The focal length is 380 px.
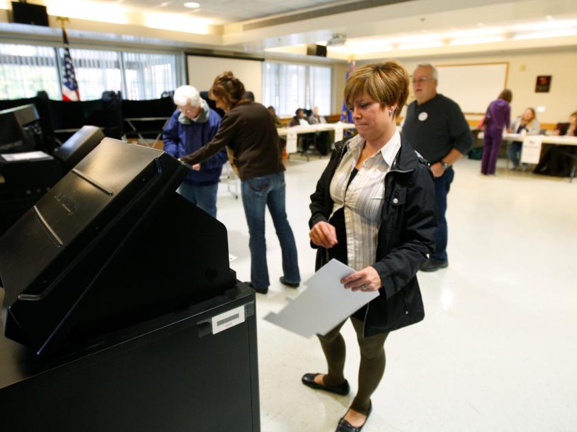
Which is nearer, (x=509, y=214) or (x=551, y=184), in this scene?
(x=509, y=214)

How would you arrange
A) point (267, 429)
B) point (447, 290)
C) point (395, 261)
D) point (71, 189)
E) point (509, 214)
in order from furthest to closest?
point (509, 214)
point (447, 290)
point (267, 429)
point (395, 261)
point (71, 189)

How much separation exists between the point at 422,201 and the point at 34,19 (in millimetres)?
6083

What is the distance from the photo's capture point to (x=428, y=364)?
188 cm

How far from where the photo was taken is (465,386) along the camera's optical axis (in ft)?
5.72

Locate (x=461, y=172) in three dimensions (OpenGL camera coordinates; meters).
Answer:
(3.19, 0.79, -6.89)

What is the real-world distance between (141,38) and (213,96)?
5318 millimetres

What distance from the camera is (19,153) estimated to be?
7.47 feet

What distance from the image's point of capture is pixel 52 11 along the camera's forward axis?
18.0 ft

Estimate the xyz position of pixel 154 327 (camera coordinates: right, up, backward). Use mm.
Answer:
(-265, -223, -752)

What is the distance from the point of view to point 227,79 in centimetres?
222

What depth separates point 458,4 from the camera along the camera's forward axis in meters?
4.40

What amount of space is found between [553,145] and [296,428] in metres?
7.12

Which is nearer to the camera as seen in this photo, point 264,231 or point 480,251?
point 264,231

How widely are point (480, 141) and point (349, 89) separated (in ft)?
29.5

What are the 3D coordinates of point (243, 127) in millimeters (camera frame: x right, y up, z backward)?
(-266, 524, -2220)

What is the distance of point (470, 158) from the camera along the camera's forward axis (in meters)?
8.55

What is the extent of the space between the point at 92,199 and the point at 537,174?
771 centimetres

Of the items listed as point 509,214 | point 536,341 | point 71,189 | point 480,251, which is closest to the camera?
point 71,189

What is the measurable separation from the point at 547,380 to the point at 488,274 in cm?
118

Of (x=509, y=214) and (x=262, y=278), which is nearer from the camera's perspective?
(x=262, y=278)

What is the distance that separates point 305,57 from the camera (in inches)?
391

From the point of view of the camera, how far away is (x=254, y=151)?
89.6 inches
